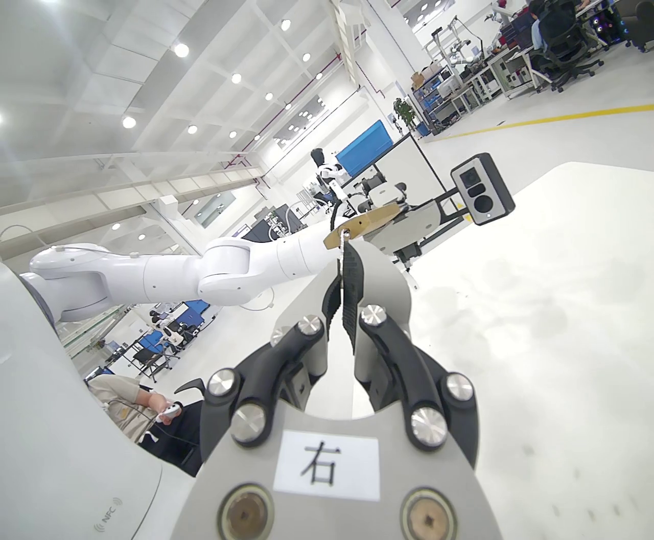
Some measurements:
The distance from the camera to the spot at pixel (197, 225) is 6.11 meters.
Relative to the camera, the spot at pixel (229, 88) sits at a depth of 4.48 meters.
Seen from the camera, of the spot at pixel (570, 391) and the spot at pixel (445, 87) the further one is the spot at pixel (445, 87).
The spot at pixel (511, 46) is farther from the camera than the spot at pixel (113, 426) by 3.50 meters.
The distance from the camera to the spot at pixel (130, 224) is 4.68 meters.
